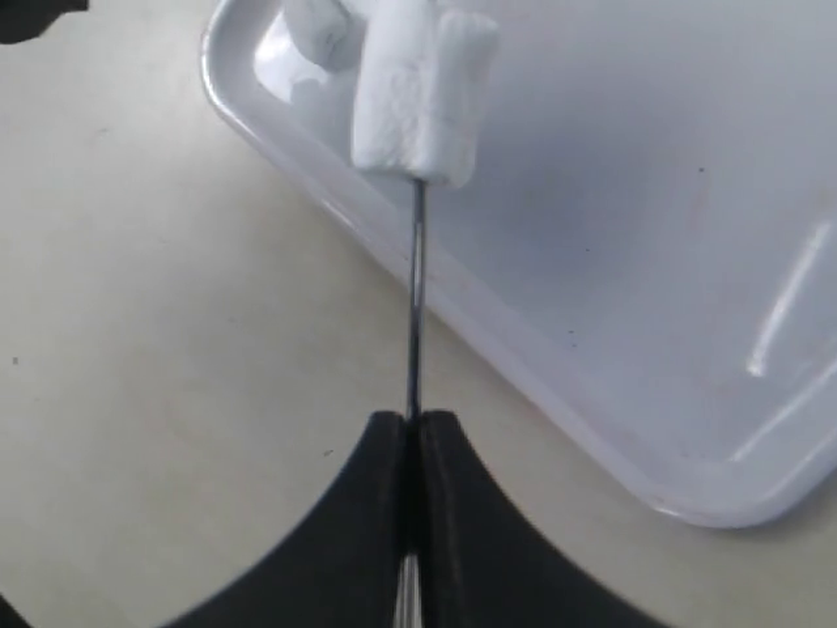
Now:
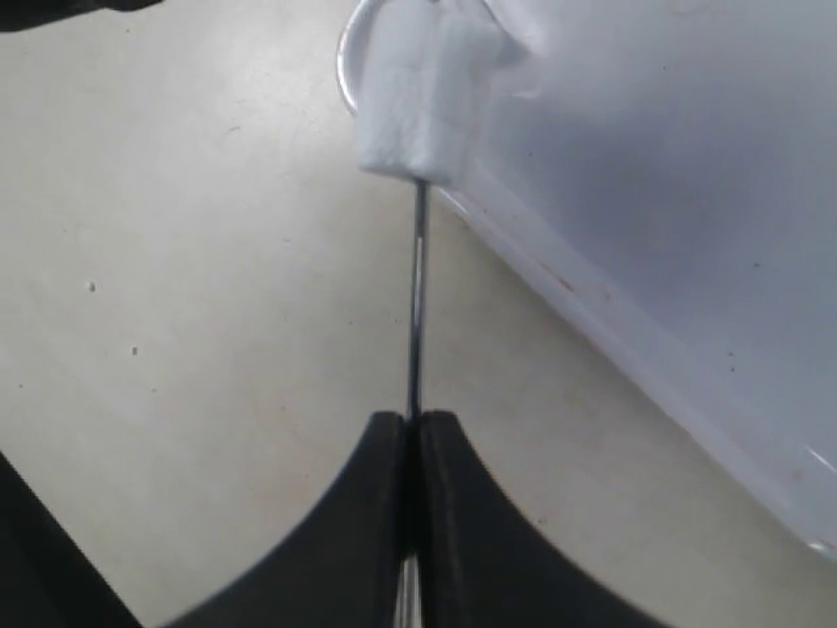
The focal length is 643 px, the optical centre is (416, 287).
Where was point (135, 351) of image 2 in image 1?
[15, 360]
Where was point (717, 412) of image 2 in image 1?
[559, 385]
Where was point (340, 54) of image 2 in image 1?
[204, 54]
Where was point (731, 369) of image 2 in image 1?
[570, 344]
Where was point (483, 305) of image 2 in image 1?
[353, 297]
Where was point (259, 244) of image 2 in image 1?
[136, 246]
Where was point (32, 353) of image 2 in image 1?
out of view
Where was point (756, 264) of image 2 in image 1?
[587, 248]
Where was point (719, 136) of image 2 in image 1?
[552, 131]
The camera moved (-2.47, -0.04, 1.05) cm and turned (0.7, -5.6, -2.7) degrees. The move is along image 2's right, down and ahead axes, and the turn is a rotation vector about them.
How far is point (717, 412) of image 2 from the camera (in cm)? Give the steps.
Match in image 1: (559, 385)
Lens distortion: small
With the camera's turn undone = (559, 385) rotated by (-0.7, 5.6, 2.7) degrees = (622, 404)
Parallax in x = 622 - 717 = -95 px
Pixels from centre = 622 - 416 = 206 px
Depth = (focal length × move right - pixels from centre × move ahead) / parallax = (643 × (-2.47) - 206 × 1.05) / (-95) = (-1588.21 - 216.3) / (-95) = -1804.51 / (-95) = 19.0 cm
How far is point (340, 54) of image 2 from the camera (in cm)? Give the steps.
Match in image 1: (204, 54)
Lens distortion: small
With the camera's turn undone = (204, 54) rotated by (-0.7, 5.6, 2.7) degrees = (283, 61)
Parallax in x = 283 - 340 = -57 px
Pixels from centre = 283 - 416 = -133 px
Depth = (focal length × move right - pixels from centre × move ahead) / parallax = (643 × (-2.47) - (-133) × 1.05) / (-57) = (-1588.21 - (-139.65)) / (-57) = -1448.56 / (-57) = 25.4 cm
